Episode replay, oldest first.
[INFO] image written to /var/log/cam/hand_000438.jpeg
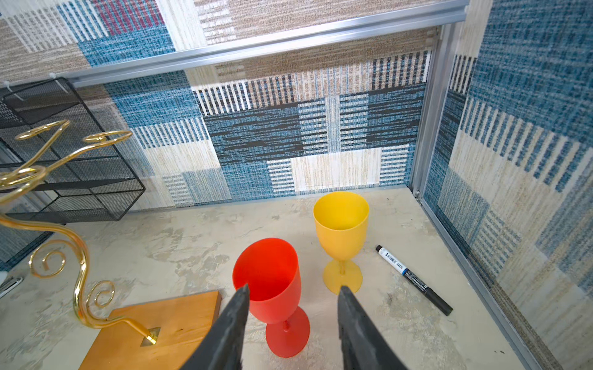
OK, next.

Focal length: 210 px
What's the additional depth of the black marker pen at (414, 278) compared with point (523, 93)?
7.9 centimetres
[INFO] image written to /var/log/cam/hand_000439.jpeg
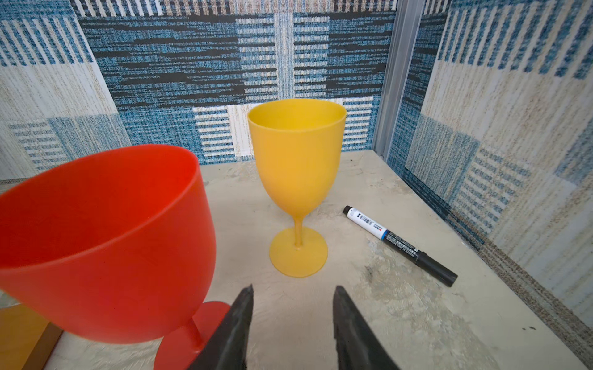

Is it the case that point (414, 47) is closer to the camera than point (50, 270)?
No
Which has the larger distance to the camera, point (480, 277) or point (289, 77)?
Point (289, 77)
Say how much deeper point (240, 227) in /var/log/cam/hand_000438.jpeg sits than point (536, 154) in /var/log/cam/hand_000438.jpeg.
27.6 centimetres
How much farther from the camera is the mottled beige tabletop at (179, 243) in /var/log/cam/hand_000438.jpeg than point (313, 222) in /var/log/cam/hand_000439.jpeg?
24.1 centimetres
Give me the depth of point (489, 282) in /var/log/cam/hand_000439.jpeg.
22.9 centimetres
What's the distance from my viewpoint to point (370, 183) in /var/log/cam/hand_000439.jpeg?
38.4 centimetres
